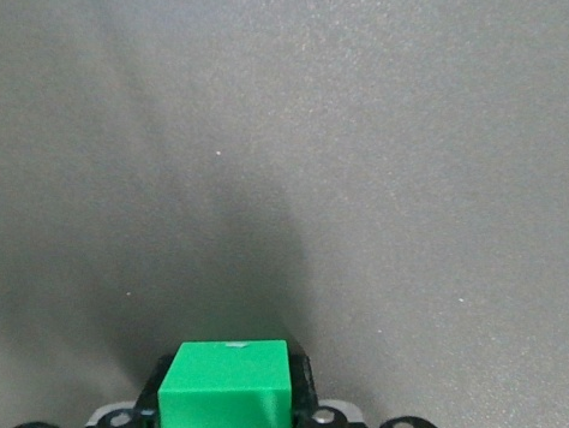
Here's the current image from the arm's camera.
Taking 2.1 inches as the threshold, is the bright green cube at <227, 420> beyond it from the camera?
Yep.
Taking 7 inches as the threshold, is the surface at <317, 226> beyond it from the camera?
Nope.
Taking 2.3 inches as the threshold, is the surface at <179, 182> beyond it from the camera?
Yep.
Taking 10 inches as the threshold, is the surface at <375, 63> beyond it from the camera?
Nope.
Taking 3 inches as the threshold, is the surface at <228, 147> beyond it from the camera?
Yep.
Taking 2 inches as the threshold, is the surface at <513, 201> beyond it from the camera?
Yep.
